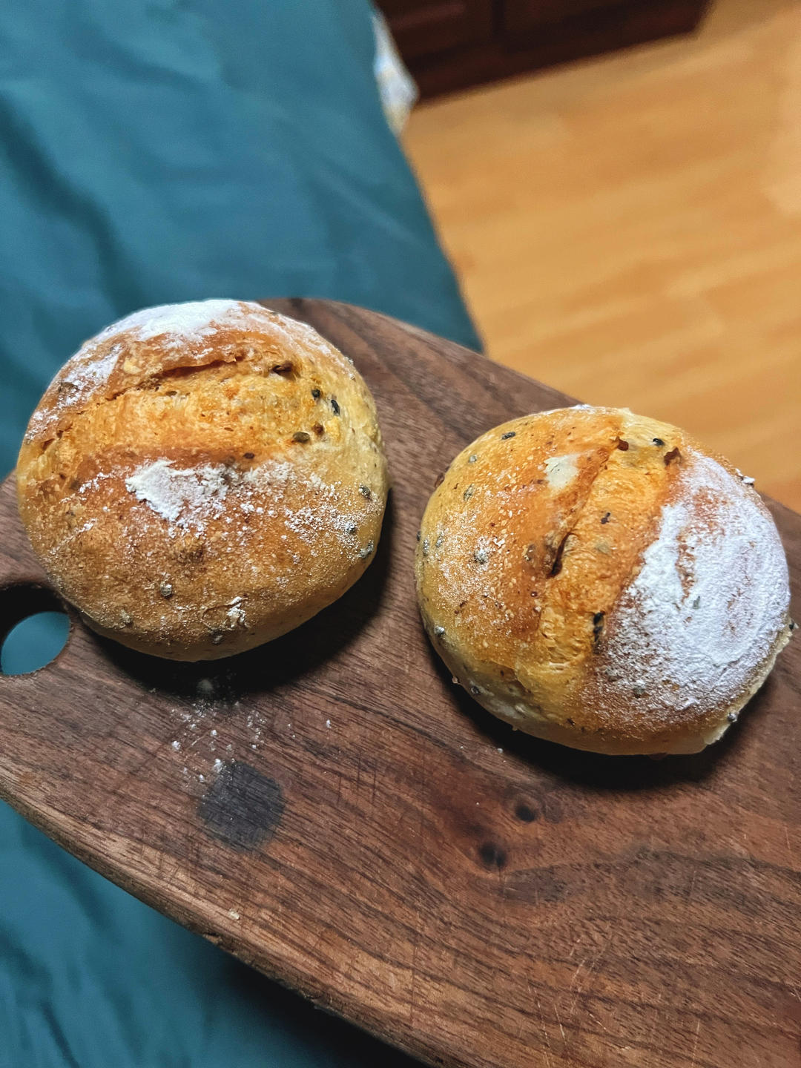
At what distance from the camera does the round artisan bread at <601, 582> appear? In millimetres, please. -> 260
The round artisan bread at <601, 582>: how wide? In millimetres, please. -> 100
